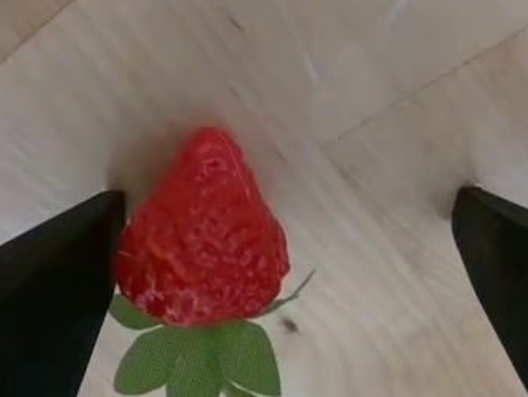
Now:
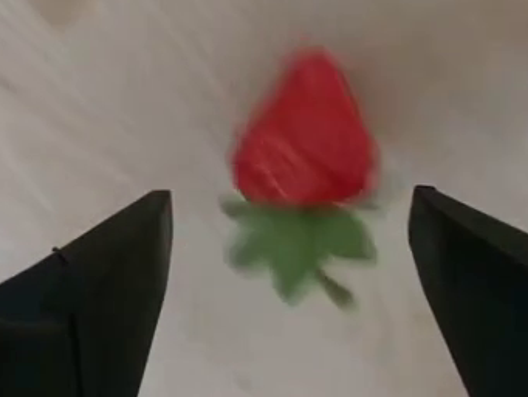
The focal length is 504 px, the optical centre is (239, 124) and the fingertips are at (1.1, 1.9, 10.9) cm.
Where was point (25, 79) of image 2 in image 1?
out of view
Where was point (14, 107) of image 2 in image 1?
out of view
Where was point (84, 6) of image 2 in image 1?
[6, 55]
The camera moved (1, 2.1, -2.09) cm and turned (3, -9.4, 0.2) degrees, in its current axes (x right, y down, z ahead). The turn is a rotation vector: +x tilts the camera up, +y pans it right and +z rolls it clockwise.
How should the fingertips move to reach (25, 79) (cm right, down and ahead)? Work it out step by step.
Same point in image 1: out of view, so can't triangulate
Estimated depth ≈ 13.3 cm
Right of the camera = (x − centre x) × depth ÷ focal length = (25 − 239) × 13.3 ÷ 504 = -5.6 cm
Down from the camera = (y − centre y) × depth ÷ focal length = (79 − 124) × 13.3 ÷ 504 = -1.2 cm
Offset = (right, down, depth) − fingertips = (-5.6, -1.2, 13.3) − (1.1, 1.9, 10.9) = (-6.7, -3.1, 2.4) cm
Between the fingers? no
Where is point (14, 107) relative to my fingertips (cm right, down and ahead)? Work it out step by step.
Same point in image 1: out of view, so can't triangulate
Estimated depth ≈ 13.7 cm
Right of the camera = (x − centre x) × depth ÷ focal length = (14 − 239) × 13.7 ÷ 504 = -6.1 cm
Down from the camera = (y − centre y) × depth ÷ focal length = (107 − 124) × 13.7 ÷ 504 = -0.5 cm
Offset = (right, down, depth) − fingertips = (-6.1, -0.5, 13.7) − (1.1, 1.9, 10.9) = (-7.2, -2.4, 2.8) cm
Between the fingers? no
